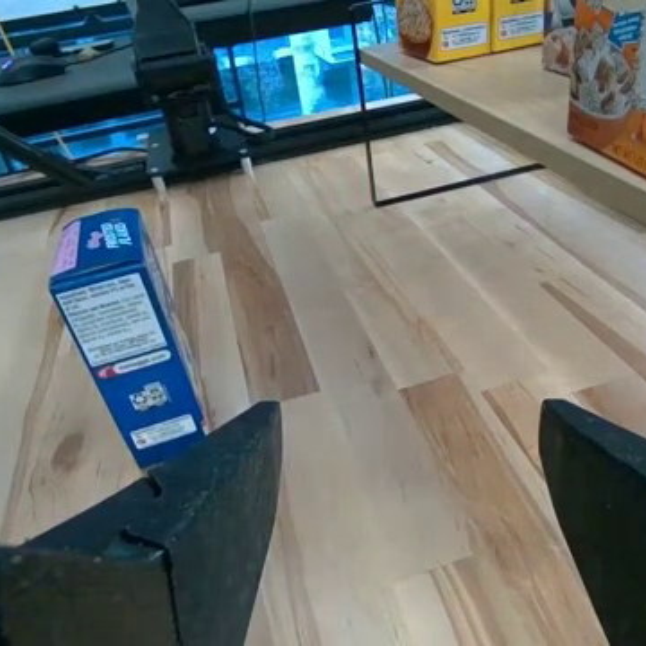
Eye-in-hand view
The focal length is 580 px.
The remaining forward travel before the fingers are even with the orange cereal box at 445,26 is 34 cm.
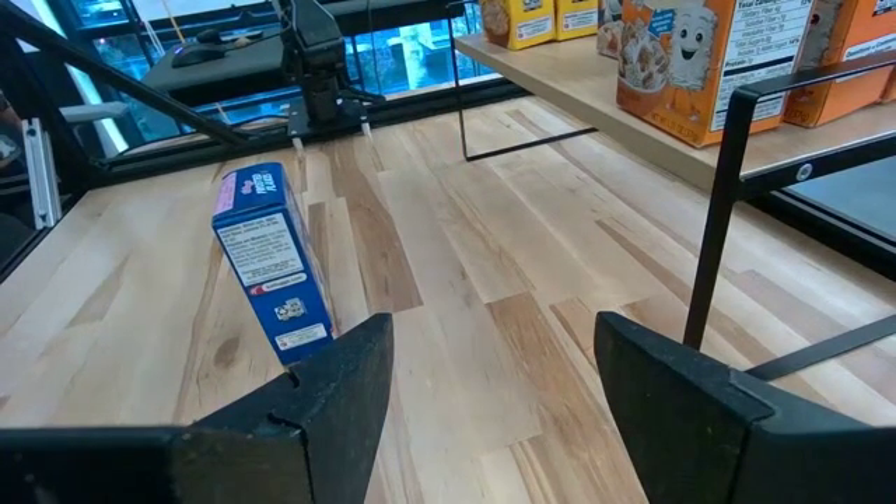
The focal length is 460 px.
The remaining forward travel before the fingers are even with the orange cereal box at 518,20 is 34 cm.
